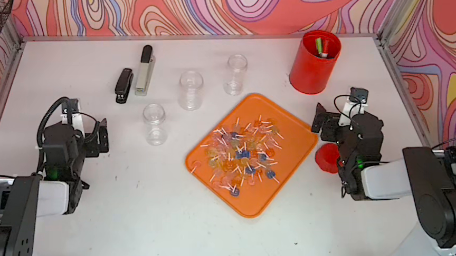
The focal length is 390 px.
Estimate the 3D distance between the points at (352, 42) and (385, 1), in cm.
15.2
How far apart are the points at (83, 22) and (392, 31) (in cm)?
98.1
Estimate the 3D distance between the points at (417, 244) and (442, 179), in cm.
12.3
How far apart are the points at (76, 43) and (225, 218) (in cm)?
72.5
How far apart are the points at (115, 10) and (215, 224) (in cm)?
68.2
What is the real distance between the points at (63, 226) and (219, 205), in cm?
35.2
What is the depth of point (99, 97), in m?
1.07
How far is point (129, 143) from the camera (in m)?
1.00
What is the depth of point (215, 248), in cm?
84.0
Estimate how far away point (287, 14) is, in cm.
120.9
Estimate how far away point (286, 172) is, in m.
0.94
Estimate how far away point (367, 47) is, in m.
1.22
